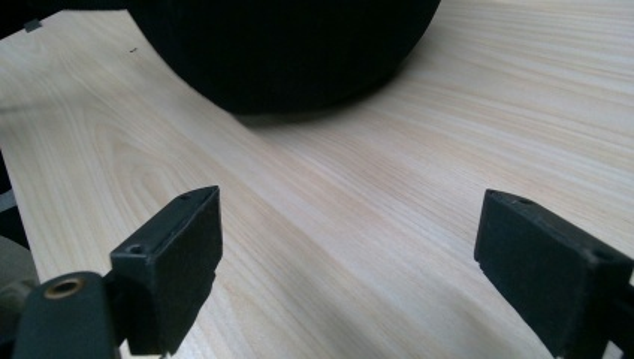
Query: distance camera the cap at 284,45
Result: 0.151 m
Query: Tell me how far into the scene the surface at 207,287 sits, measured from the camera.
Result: 0.080 m
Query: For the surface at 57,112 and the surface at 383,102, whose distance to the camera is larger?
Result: The surface at 57,112
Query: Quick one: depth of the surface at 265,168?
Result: 0.177 m
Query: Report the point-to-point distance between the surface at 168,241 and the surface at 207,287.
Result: 0.022 m
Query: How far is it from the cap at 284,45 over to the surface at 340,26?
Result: 0.028 m
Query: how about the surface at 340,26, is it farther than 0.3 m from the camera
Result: Nope
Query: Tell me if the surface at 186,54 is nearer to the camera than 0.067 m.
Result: Nope
